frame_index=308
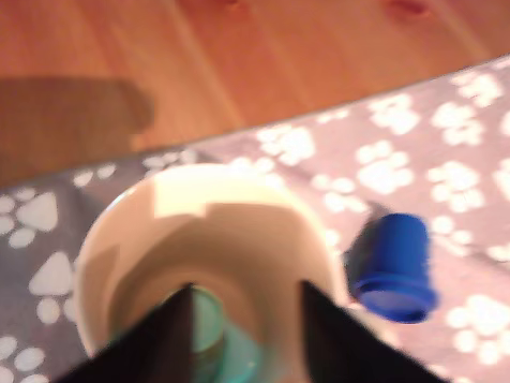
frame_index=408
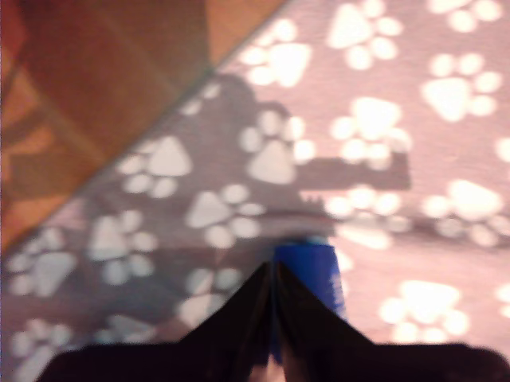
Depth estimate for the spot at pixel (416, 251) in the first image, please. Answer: 8.8 in
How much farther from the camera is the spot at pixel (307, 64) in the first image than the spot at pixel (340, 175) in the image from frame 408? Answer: 6.0 in
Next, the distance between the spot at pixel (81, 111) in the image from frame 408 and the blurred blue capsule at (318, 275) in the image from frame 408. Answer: 5.4 in
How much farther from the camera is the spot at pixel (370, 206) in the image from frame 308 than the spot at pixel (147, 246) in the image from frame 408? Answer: 4.1 in
